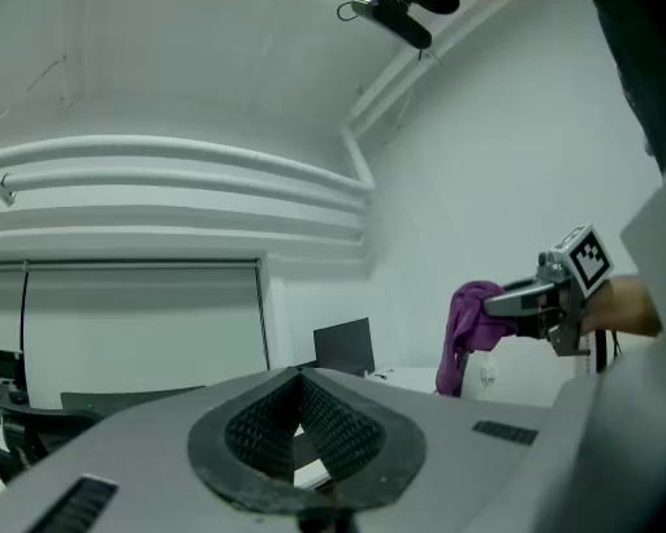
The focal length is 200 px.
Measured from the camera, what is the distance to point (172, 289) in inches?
39.33

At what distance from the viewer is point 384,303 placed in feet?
5.860

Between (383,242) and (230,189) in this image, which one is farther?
(383,242)

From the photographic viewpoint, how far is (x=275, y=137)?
5.516 ft

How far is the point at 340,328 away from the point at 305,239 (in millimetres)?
751

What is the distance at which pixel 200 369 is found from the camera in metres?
0.959

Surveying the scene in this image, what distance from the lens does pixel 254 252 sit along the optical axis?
4.282ft

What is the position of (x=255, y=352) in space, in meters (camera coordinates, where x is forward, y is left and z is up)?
(1.217, 0.525, -0.607)

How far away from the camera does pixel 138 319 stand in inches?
31.88

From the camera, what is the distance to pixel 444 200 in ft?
4.761

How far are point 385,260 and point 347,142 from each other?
109.7 cm

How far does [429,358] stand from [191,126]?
8.926ft

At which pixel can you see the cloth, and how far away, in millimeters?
(466, 330), 249 millimeters

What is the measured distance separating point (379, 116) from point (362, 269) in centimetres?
150.2

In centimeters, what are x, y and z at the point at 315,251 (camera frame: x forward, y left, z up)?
(159.6, 14.2, 12.3)

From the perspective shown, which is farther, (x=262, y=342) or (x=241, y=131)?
(x=241, y=131)

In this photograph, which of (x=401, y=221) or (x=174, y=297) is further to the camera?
(x=401, y=221)

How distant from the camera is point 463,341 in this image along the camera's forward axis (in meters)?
0.259
